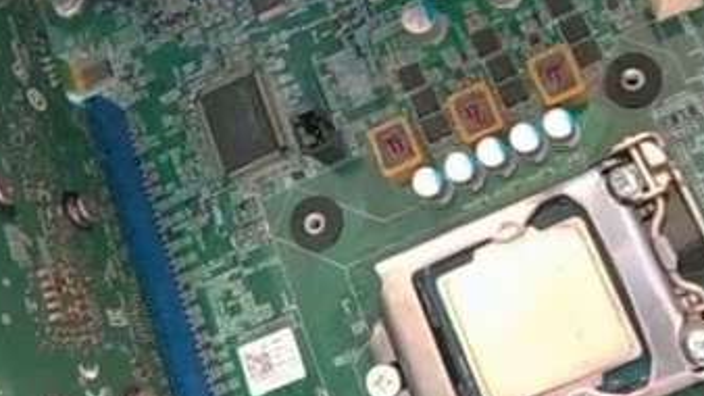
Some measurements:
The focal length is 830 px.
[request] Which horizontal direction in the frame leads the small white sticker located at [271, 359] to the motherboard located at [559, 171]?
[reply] right
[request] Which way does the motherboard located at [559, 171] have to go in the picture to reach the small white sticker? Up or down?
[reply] down
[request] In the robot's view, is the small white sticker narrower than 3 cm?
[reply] Yes.
